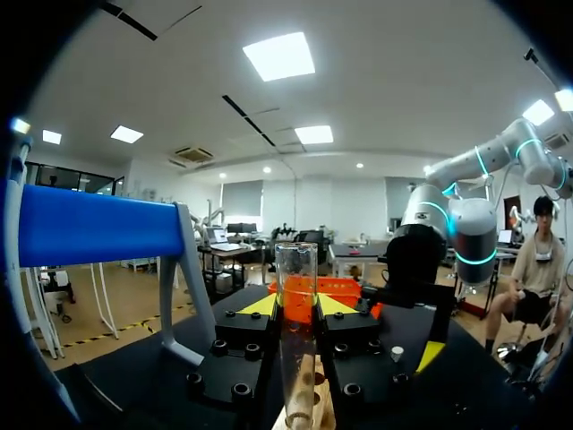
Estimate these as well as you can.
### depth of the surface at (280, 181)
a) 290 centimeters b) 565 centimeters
b

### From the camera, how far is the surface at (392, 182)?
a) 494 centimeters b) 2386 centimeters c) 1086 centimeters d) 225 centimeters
a

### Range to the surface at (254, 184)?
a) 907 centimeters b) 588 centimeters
b

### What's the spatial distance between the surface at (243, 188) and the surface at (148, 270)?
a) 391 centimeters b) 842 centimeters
a

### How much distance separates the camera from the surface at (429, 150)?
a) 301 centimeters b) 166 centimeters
a

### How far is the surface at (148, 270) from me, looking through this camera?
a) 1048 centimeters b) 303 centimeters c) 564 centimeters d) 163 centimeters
b

